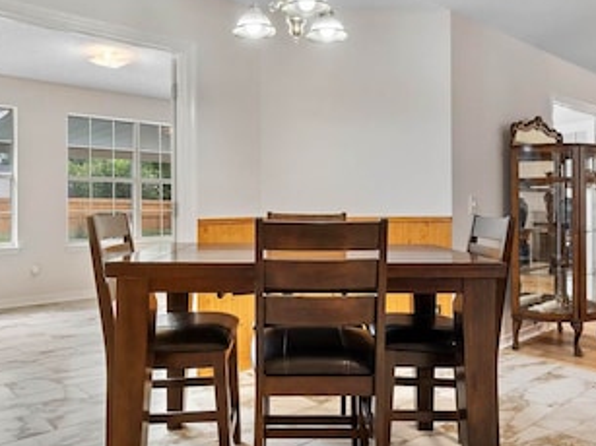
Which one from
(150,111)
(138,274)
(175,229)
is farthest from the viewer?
(150,111)

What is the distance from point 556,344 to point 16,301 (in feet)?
16.4

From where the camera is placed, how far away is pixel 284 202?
12.6 ft

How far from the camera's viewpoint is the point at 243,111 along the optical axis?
3.71m

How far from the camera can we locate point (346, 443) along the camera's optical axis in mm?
2462

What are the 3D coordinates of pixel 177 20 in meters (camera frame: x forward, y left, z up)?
(3.37, 0.74, 1.25)

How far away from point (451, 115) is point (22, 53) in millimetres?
3729

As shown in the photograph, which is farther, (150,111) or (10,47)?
(150,111)

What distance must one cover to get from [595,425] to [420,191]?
5.69ft

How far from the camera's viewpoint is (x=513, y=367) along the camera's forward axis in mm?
3612

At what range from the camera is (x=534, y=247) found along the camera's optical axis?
4.29 meters

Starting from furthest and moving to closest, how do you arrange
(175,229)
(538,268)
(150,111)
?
(150,111) → (538,268) → (175,229)

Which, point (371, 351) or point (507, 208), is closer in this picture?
point (371, 351)

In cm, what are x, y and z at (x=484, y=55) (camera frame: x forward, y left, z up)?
(405, -137, 124)

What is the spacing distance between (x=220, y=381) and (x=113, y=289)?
493 mm

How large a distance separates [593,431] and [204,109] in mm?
2715

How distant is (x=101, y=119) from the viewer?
20.7 ft

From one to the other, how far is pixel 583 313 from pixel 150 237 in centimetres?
480

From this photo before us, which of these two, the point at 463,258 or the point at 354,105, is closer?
the point at 463,258

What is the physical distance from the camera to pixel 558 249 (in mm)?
4225

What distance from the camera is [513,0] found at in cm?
365

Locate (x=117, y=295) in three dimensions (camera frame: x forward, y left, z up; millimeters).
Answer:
(1828, 589, -234)

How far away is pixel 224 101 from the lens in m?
3.60
